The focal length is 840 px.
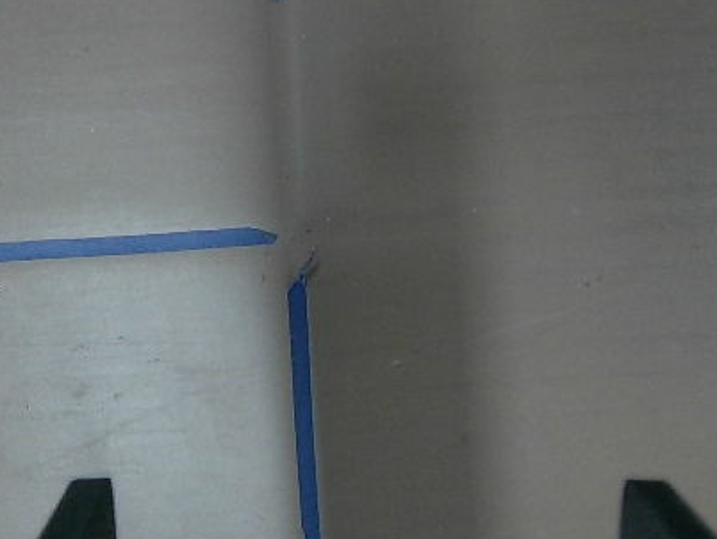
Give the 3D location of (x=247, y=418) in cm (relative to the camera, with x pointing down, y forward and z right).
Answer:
(8.0, 44.9, -6.0)

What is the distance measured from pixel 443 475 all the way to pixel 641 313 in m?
0.138

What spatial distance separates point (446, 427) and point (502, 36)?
0.208m

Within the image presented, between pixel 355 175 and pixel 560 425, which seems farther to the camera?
pixel 560 425

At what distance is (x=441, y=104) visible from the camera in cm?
42.0

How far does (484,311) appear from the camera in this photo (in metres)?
0.449

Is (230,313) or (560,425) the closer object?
(230,313)

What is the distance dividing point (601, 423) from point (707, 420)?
0.196 feet

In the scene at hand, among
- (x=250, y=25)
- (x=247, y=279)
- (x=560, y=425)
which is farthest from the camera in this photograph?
(x=560, y=425)

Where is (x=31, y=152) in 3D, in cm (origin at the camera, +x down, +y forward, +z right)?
(-5.8, 40.5, -16.4)

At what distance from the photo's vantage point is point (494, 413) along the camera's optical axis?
0.464 m

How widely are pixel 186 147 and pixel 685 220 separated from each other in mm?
262

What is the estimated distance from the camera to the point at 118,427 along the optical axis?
0.443 metres

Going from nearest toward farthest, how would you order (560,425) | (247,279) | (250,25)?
(250,25)
(247,279)
(560,425)

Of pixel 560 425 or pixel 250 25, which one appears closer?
pixel 250 25

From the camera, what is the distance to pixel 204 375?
1.447 ft

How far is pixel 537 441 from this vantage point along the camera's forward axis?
1.544ft

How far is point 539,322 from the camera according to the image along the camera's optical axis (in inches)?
17.87

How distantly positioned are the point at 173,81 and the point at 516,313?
214 millimetres

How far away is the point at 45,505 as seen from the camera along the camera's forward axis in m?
0.449

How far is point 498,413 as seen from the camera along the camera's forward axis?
46.4 cm

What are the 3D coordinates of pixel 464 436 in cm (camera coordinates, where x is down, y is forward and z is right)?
(9.0, 46.5, 5.7)

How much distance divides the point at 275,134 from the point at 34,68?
123 millimetres
